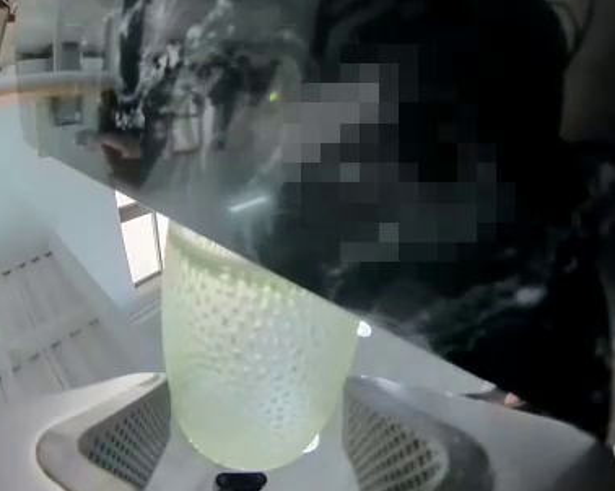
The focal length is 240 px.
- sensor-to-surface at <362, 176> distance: 69 mm.
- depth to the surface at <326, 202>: 74 mm.
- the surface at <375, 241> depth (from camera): 67 mm.
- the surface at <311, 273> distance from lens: 77 mm.
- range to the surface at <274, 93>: 74 mm.
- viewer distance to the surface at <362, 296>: 72 mm.
